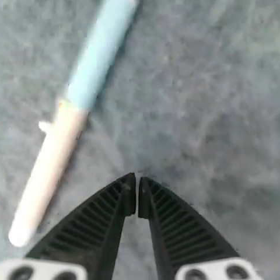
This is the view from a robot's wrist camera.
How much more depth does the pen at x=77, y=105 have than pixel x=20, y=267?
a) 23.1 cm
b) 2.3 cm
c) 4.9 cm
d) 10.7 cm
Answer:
c) 4.9 cm
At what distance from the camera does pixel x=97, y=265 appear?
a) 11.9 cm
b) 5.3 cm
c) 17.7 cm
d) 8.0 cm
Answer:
d) 8.0 cm
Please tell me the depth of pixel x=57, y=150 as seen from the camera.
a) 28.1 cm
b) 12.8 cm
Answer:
b) 12.8 cm
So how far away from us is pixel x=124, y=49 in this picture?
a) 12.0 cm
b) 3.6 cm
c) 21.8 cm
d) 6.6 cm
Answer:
a) 12.0 cm
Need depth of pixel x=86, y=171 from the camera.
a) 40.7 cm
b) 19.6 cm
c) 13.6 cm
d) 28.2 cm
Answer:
c) 13.6 cm
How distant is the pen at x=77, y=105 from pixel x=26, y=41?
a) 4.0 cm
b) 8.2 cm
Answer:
a) 4.0 cm
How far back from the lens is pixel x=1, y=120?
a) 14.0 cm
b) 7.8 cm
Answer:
a) 14.0 cm
